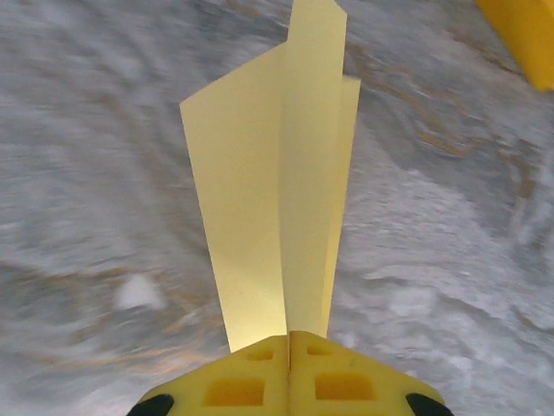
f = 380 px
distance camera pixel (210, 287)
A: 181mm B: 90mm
A
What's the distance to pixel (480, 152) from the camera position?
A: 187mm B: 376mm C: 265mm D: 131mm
A
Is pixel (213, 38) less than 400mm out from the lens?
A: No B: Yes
B
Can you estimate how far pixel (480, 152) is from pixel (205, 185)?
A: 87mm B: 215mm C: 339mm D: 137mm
D
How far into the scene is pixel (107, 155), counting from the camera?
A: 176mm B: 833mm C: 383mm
A
